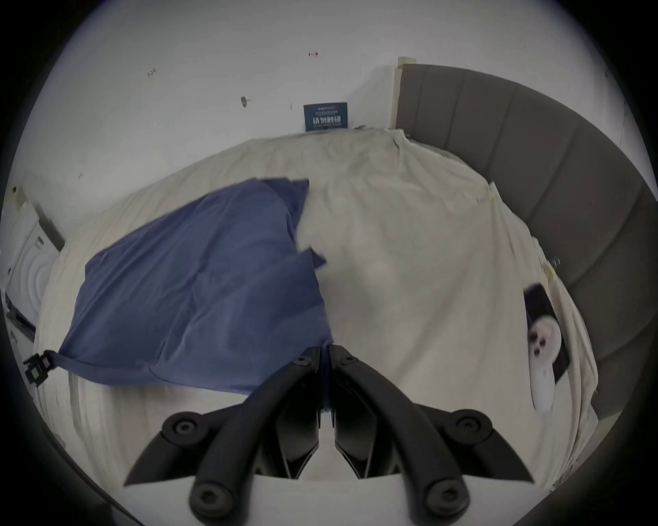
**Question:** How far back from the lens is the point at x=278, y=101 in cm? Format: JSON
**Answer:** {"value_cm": 54.4}

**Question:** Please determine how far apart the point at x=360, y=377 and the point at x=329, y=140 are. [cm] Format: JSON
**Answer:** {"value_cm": 63.2}

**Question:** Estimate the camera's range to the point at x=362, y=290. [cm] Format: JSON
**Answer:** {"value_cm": 21.8}

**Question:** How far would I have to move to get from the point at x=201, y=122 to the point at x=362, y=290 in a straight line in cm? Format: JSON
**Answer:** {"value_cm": 82.4}

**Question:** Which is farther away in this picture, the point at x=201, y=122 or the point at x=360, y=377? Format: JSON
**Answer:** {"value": "point at x=201, y=122"}

